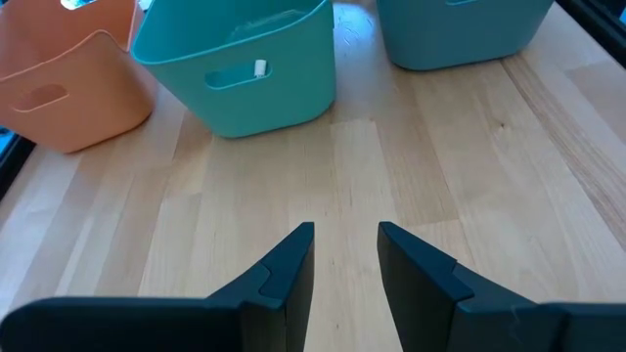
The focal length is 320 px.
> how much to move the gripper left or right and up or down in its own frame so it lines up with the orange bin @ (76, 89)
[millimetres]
277mm to the left; 31mm up
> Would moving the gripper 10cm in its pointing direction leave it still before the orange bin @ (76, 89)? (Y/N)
Y
